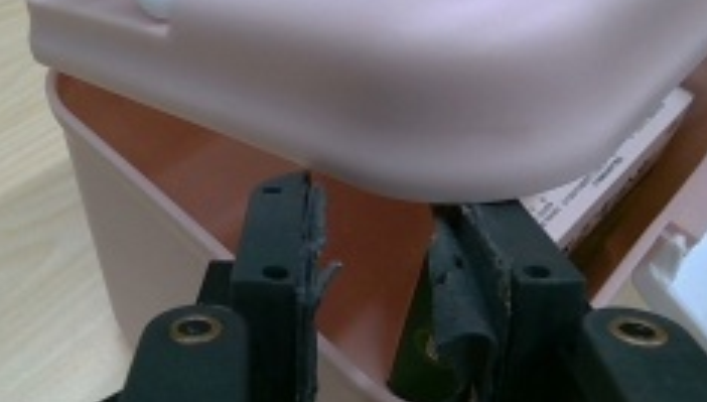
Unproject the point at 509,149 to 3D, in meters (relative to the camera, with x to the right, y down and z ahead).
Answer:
(0.021, -0.007, 0.092)

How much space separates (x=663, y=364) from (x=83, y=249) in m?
0.275

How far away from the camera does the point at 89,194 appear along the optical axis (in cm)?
19.6

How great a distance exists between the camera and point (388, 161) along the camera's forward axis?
0.310 ft

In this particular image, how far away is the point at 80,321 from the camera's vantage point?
0.884 ft

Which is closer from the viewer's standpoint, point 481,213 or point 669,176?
point 481,213

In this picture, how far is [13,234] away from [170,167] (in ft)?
0.326

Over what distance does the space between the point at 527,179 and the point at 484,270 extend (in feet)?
0.053

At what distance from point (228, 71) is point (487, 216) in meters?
0.054

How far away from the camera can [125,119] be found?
0.721ft

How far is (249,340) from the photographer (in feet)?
0.230

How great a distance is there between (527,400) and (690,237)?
122 millimetres

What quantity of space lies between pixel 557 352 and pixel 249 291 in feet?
0.120

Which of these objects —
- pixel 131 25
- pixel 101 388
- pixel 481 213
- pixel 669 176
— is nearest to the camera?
pixel 481 213

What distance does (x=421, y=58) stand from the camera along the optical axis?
0.090 m

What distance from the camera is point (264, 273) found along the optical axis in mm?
79

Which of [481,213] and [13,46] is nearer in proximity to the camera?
[481,213]

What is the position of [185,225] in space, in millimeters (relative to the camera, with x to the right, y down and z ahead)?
(-39, 6, 149)

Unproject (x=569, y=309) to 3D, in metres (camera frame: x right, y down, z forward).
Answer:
(0.025, 0.013, 0.077)

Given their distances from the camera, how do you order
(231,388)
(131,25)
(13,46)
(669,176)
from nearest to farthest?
(231,388) → (131,25) → (669,176) → (13,46)

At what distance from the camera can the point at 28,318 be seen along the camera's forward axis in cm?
26.7

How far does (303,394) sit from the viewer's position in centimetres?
8.0

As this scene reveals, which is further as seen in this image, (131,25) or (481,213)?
(131,25)
